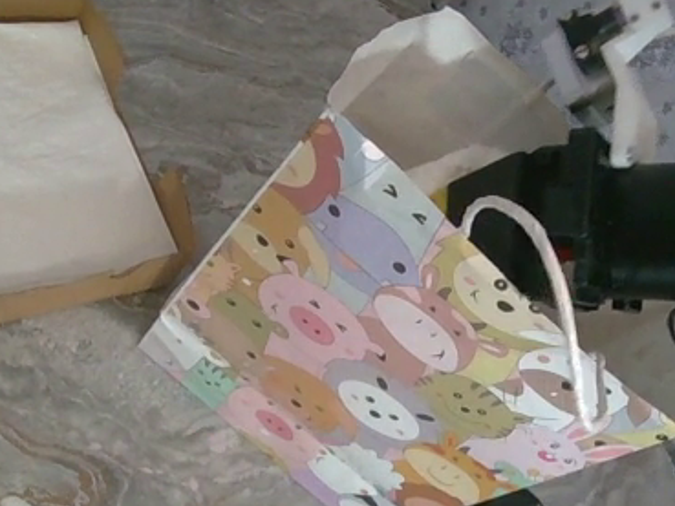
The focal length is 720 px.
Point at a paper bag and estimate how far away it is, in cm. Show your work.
Position in the image: (344, 329)
Opposite edges: (282, 167), (622, 455)
Size in pixels = √((622 − 282)² + (455 − 167)²) = 446 px
True size ≈ 20.4 cm
Depth = focal length × true size ÷ size in pixels = 720 × 20.4 ÷ 446 = 32.9 cm
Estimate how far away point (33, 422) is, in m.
0.420
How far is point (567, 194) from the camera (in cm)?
27.1
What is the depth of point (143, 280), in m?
0.461
